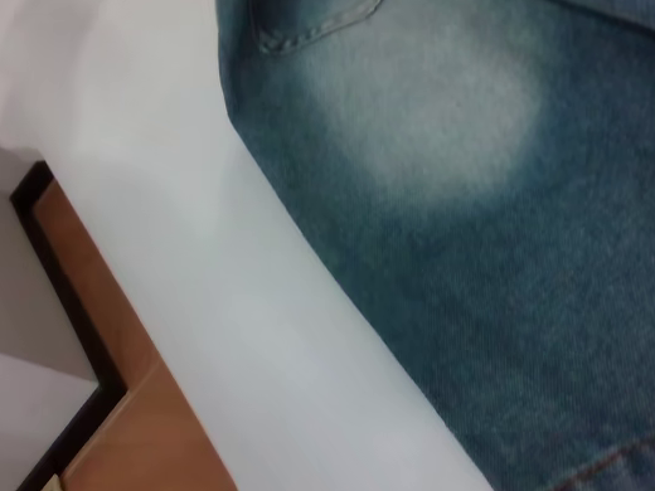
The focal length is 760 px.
(1) Depth to point [51, 432], please.
Solution: It's 145 cm away.
(2) What is the depth value of the black-edged panel at [49, 251]?
Solution: Depth: 179 cm.
(3) depth of the leg hem at [645, 468]
Solution: I'd estimate 21 cm.
(4) What's the extra depth of point [111, 383] beyond point [333, 238]?
Solution: Just about 117 cm.
(5) I'd like to know which is nearer the camera: point [227, 261] or point [505, 395].
Solution: Should be point [505, 395].
(6) What's the camera depth reading for point [455, 484]?
Solution: Roughly 24 cm from the viewpoint.
(7) Compute the depth of point [263, 68] in camera coordinates.
Solution: About 38 cm.
